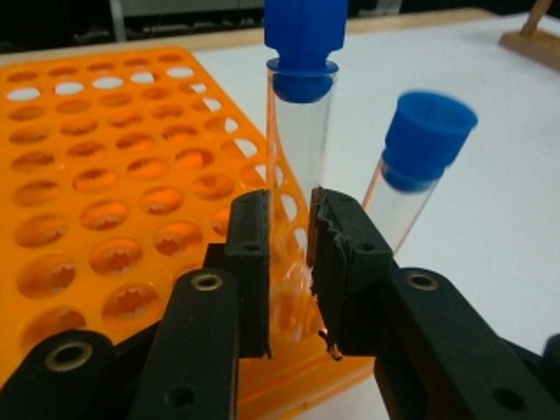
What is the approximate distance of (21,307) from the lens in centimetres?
11.3

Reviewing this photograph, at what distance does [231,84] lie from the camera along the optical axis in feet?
1.111

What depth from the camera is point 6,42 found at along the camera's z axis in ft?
5.018

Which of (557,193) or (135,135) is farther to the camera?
(557,193)

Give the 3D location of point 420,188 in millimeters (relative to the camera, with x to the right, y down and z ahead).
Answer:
(32, -5, 89)

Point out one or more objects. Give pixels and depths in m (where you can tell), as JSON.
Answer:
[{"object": "blue-capped tubes", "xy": [300, 132]}, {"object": "orange rack", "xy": [102, 200], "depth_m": 0.151}]

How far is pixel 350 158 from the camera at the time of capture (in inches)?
10.85

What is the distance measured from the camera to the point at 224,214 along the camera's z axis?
15.4cm

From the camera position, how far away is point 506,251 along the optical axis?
0.739 ft

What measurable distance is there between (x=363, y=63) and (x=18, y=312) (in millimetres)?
383

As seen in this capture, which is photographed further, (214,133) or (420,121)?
(214,133)

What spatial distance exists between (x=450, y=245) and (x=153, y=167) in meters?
0.168

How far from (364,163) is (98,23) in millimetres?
2009

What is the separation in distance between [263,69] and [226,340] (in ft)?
1.147

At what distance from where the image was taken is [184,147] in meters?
0.182

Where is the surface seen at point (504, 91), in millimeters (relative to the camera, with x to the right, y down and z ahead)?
(222, -117, 390)

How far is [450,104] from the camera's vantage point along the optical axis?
0.084 meters
